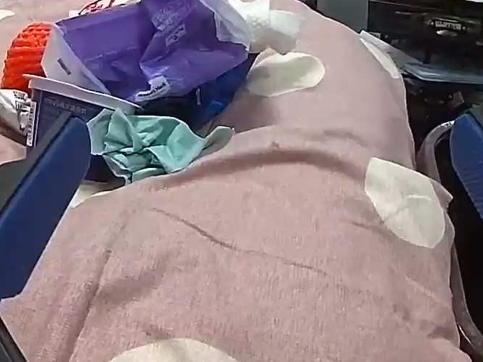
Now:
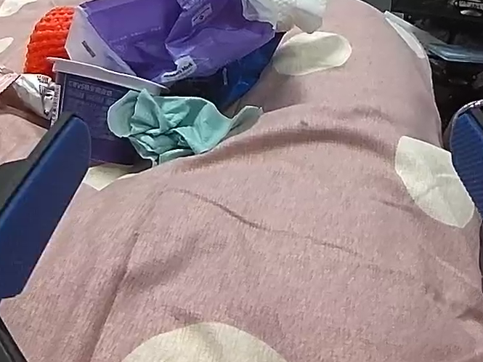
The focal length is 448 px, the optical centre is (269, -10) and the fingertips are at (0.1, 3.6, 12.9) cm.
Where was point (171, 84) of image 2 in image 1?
[145, 103]
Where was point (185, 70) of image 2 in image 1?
[159, 90]
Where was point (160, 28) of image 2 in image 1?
[135, 48]
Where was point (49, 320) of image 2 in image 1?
[25, 332]
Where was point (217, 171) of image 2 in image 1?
[189, 191]
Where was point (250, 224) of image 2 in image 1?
[221, 243]
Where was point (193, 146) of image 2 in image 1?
[165, 165]
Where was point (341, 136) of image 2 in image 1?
[312, 157]
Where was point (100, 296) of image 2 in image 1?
[74, 311]
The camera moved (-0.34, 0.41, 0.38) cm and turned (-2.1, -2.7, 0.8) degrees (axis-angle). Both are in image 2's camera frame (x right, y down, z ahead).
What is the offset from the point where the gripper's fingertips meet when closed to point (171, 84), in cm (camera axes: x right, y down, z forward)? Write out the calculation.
In image 1: (145, 103)
Lens distortion: small
Corrected for the turn = (145, 103) rotated by (2.1, 2.7, -0.8) degrees = (170, 86)
Parallax in y = 86 - 84 = 2 px, too small to triangulate
Estimated depth ~ 30.2 cm
Right of the camera ~ -6.9 cm
Down from the camera ~ 6.6 cm
From the fingertips = (right, down, depth) - fingertips = (-6.9, 6.6, 30.2) - (0.1, 3.6, 12.9) = (-7.0, 3.0, 17.3) cm
Between the fingers? no
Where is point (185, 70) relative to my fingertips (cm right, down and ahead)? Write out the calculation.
In image 1: (159, 90)
Lens distortion: small
Corrected for the turn = (159, 90) rotated by (2.1, 2.7, -0.8) degrees = (183, 73)
Parallax in y = 73 - 70 = 3 px, too small to triangulate
Estimated depth ~ 29.7 cm
Right of the camera ~ -5.7 cm
Down from the camera ~ 5.5 cm
From the fingertips = (right, down, depth) - fingertips = (-5.7, 5.5, 29.7) - (0.1, 3.6, 12.9) = (-5.8, 1.9, 16.8) cm
Between the fingers? no
